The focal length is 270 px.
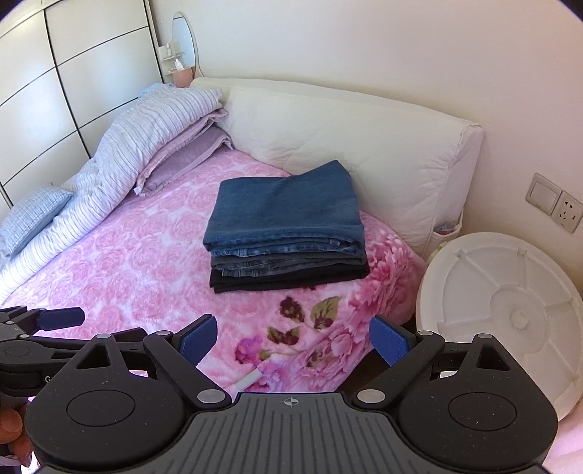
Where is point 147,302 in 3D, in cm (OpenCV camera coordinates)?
(-32.9, 11.2, 58.6)

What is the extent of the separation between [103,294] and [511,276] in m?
1.03

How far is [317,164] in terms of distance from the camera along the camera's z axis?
710 millimetres

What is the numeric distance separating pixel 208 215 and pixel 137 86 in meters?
1.75

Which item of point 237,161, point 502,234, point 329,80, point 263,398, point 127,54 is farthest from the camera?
point 127,54

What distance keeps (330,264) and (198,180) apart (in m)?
0.65

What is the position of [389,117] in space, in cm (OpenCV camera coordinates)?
(23.6, -31.3, 52.6)

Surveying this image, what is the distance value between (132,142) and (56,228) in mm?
439

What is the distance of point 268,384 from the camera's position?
45.9 centimetres

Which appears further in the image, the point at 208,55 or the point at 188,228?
the point at 208,55

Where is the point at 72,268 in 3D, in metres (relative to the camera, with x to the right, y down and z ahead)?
(-0.719, 0.043, 0.715)

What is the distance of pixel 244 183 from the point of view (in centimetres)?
59.8

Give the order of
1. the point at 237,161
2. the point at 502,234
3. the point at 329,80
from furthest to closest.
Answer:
the point at 237,161
the point at 329,80
the point at 502,234

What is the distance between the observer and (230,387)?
16.75 inches

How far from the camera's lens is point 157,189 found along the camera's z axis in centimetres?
94.0

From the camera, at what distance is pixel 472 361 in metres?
0.07

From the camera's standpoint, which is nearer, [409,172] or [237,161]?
[409,172]

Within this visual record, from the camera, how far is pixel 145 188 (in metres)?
0.92

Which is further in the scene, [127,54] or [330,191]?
[127,54]

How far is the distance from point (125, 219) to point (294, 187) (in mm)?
653

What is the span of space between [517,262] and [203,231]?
0.82 meters

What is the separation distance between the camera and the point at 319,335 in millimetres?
475

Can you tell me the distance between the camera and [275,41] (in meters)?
0.79
